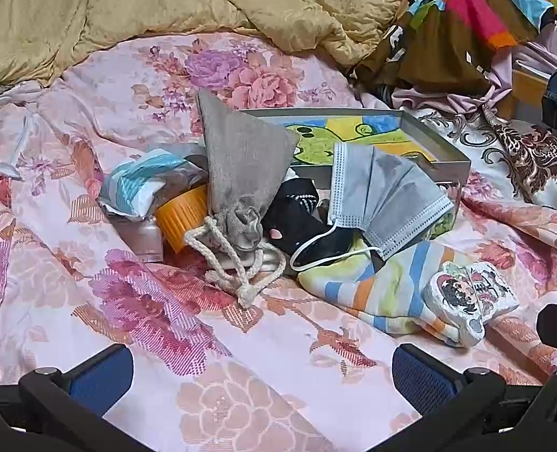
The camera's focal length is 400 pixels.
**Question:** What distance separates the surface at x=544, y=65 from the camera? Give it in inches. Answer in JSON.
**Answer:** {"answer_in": 25}

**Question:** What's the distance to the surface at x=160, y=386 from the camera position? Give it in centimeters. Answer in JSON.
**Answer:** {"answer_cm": 19}

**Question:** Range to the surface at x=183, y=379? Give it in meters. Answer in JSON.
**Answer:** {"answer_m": 0.19}

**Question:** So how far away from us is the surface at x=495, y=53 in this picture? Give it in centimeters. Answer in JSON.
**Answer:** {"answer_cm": 65}

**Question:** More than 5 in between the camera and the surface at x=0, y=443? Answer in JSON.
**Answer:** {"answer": false}

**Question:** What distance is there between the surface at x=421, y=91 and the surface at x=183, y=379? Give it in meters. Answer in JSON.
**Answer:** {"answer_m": 0.72}

